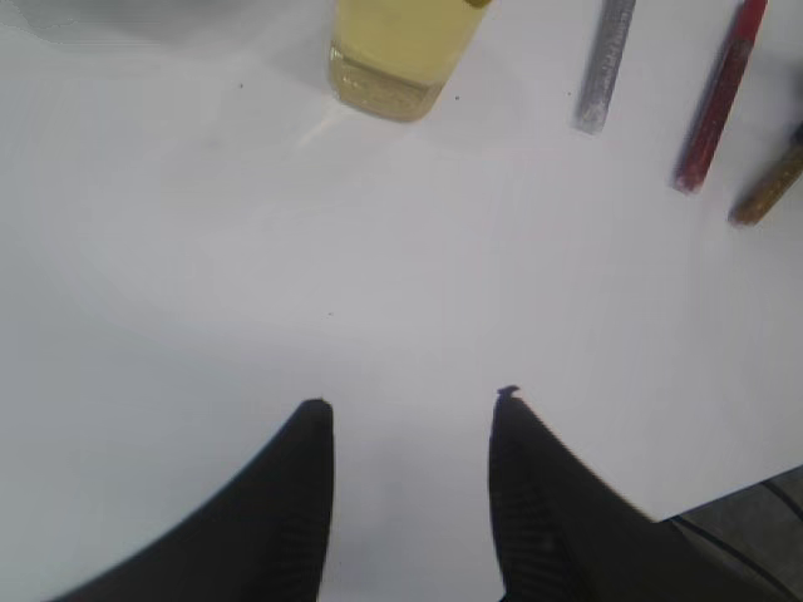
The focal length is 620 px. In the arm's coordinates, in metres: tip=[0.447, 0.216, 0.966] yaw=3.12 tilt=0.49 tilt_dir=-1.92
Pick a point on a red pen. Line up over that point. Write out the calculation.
Red pen: pixel (700, 151)
Where the gripper would land: (340, 376)
Gap right in the image: about 0.202 m
Gap up in the image: about 0.129 m
Image right, in the arm's axes = (cos(yaw), sin(yaw)) = (cos(3.12), sin(3.12)) = (-1.000, 0.022)
Image up, in the arm's axes = (-sin(yaw), cos(yaw)) = (-0.022, -1.000)
Move = gap right * image right + gap up * image up = 0.202 * (-1.000, 0.022) + 0.129 * (-0.022, -1.000) = (-0.205, -0.125) m
Target = tip + move = (0.447, 0.216) + (-0.205, -0.125) = (0.242, 0.091) m
Length of the move = sqrt((-0.205)^2 + (-0.125)^2) = 0.240 m
Lined up before the move (within 0.02 m)? 0.240 >= 0.02, so no
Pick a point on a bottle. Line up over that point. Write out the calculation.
Bottle: pixel (397, 49)
Where the gripper would land: (340, 376)
Gap right in the image: about 0.017 m
Gap up in the image: about 0.145 m
Image right, in the arm's axes = (cos(yaw), sin(yaw)) = (cos(3.12), sin(3.12)) = (-1.000, 0.022)
Image up, in the arm's axes = (-sin(yaw), cos(yaw)) = (-0.022, -1.000)
Move = gap right * image right + gap up * image up = 0.017 * (-1.000, 0.022) + 0.145 * (-0.022, -1.000) = (-0.020, -0.145) m
Target = tip + move = (0.447, 0.216) + (-0.020, -0.145) = (0.427, 0.071) m
Length of the move = sqrt((-0.020)^2 + (-0.145)^2) = 0.146 m
Lined up before the move (within 0.02 m)? 0.146 >= 0.02, so no
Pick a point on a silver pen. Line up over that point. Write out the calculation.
Silver pen: pixel (590, 103)
Where the gripper would land: (340, 376)
Gap right in the image: about 0.138 m
Gap up in the image: about 0.154 m
Image right, in the arm's axes = (cos(yaw), sin(yaw)) = (cos(3.12), sin(3.12)) = (-1.000, 0.022)
Image up, in the arm's axes = (-sin(yaw), cos(yaw)) = (-0.022, -1.000)
Move = gap right * image right + gap up * image up = 0.138 * (-1.000, 0.022) + 0.154 * (-0.022, -1.000) = (-0.141, -0.151) m
Target = tip + move = (0.447, 0.216) + (-0.141, -0.151) = (0.306, 0.065) m
Length of the move = sqrt((-0.141)^2 + (-0.151)^2) = 0.207 m
Lined up before the move (within 0.02 m)? 0.207 >= 0.02, so no
